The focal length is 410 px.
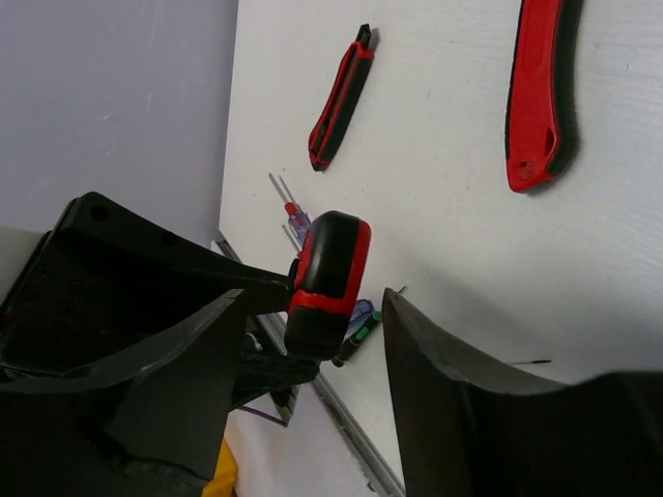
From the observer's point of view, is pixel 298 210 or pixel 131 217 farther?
pixel 298 210

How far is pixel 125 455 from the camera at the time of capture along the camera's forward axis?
0.212ft

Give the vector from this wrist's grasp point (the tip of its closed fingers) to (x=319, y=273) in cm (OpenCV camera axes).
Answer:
(0.2, -0.9, 0.7)

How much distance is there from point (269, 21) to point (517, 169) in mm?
475

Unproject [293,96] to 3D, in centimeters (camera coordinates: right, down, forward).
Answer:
(-5.0, -20.6, 52.8)

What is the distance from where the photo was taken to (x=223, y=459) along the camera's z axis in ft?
2.84

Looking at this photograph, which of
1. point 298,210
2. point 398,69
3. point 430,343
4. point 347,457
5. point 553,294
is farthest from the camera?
point 298,210

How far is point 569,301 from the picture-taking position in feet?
0.82

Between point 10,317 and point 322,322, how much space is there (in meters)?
0.12

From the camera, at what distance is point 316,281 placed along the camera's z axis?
0.16 metres

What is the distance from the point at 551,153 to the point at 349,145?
9.29 inches

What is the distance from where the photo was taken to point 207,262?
19.5 cm

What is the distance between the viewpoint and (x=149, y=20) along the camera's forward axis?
0.65m

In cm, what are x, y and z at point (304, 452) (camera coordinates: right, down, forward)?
(-3.9, 28.1, 57.2)

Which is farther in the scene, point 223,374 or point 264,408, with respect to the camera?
point 264,408

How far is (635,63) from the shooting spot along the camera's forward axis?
0.21 m

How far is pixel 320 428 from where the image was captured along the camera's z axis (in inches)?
20.68

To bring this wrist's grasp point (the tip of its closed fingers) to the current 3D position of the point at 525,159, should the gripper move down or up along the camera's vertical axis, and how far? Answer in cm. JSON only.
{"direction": "up", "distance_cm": 7.4}

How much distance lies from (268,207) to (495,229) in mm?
395

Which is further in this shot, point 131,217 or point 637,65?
point 637,65

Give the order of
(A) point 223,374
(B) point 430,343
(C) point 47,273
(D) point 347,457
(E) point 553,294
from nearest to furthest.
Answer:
(B) point 430,343 < (A) point 223,374 < (C) point 47,273 < (E) point 553,294 < (D) point 347,457

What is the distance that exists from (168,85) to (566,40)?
650 mm

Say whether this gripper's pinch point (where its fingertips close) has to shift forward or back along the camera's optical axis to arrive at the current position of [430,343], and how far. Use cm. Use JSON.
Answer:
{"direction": "back", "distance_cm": 5.4}

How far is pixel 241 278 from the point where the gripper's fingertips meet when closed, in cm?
5.8

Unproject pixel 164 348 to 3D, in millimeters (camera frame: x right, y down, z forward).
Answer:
(-37, 21, 89)

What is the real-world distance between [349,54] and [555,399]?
40.8 cm

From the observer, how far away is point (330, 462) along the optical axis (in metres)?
0.51
